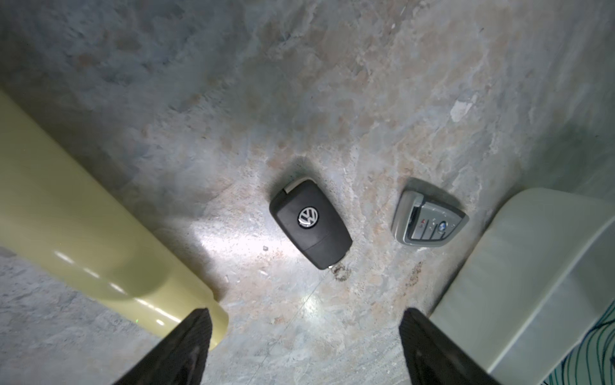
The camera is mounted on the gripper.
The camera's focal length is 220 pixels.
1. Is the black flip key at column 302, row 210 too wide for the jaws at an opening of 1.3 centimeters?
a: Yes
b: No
a: Yes
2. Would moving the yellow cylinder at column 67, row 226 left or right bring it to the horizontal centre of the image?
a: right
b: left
a: right
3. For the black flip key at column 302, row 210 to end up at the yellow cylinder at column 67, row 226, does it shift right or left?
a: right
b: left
b: left
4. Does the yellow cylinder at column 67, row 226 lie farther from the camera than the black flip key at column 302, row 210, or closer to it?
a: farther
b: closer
b: closer
